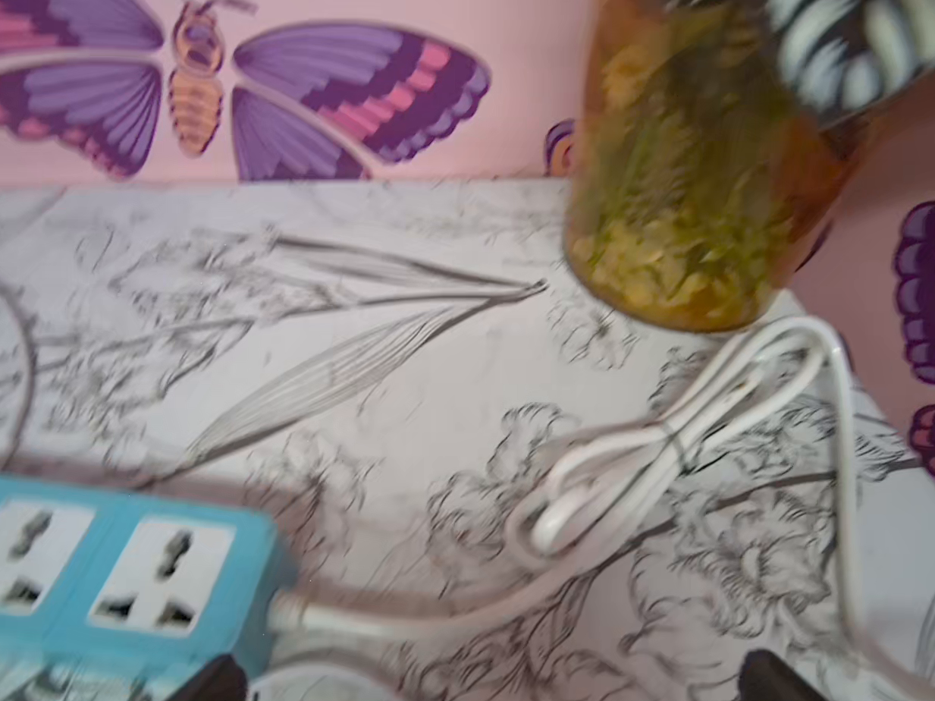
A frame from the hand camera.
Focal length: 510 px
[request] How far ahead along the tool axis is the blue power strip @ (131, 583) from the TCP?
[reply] 2.3 inches
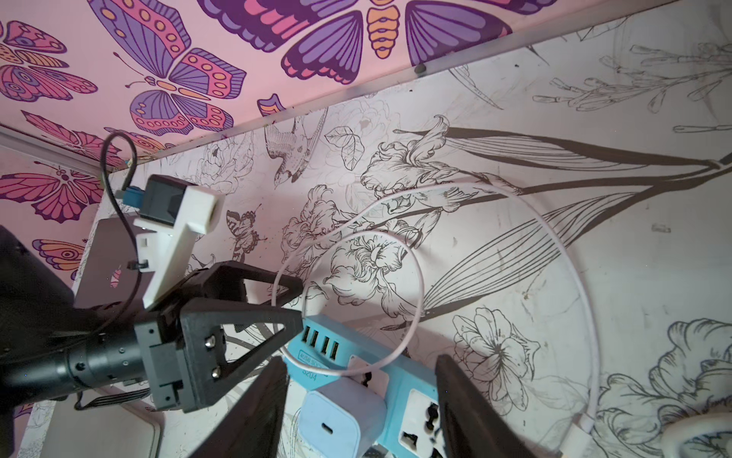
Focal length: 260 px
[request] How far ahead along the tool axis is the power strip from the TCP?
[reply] 3.4 inches
